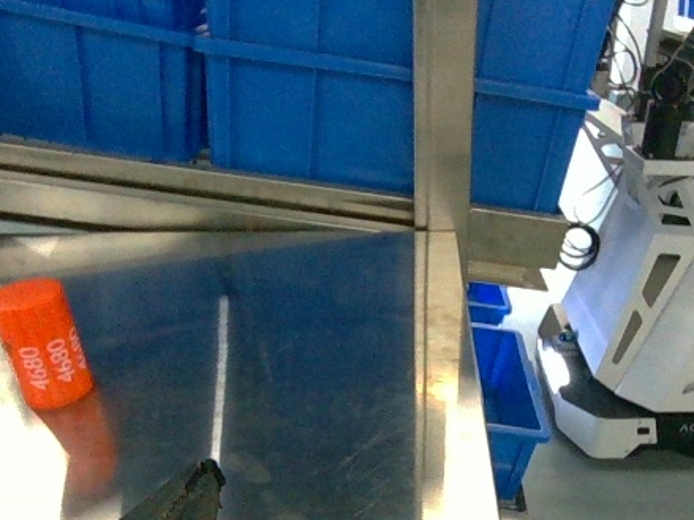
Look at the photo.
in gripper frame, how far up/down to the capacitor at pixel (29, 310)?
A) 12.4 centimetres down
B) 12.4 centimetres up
A) 12.4 centimetres down
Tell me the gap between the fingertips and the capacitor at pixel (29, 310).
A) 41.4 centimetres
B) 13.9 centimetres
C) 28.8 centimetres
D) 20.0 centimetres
A) 41.4 centimetres
